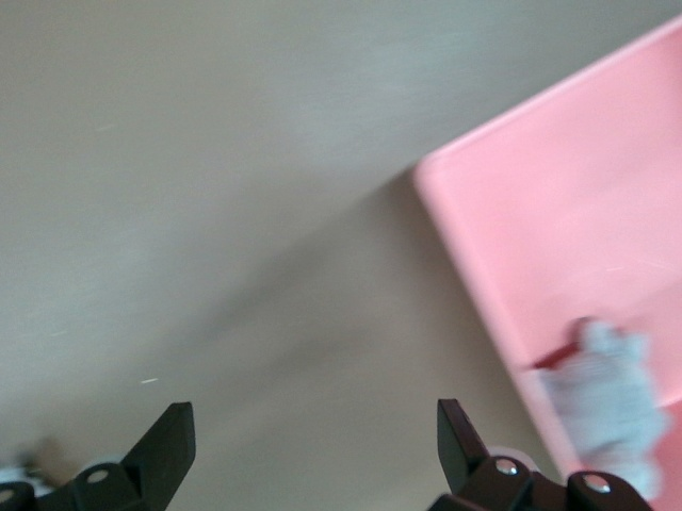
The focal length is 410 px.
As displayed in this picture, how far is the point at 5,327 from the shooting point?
346 millimetres

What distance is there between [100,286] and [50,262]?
0.142ft

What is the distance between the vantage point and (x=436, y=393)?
0.363 m

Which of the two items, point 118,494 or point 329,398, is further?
point 329,398

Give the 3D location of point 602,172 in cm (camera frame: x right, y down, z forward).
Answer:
(20.3, -6.6, 32.1)

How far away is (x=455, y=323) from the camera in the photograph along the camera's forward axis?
34.7 centimetres

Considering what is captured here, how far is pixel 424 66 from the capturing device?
298mm

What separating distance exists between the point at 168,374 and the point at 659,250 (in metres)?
0.428

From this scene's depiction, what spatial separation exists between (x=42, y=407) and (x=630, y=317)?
0.523m

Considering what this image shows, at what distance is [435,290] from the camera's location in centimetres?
34.0

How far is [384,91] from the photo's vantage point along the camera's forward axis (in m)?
0.303

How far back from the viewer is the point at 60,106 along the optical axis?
304 millimetres

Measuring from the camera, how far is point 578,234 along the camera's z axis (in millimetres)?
334

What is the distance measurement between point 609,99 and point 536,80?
0.194 ft

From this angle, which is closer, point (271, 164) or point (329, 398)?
point (271, 164)

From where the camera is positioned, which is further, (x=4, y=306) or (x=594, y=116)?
(x=4, y=306)

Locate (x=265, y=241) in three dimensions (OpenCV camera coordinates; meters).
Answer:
(-0.062, -0.013, 0.330)

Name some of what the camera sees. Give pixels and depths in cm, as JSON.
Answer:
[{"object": "bin", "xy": [575, 233], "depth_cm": 33.3}]
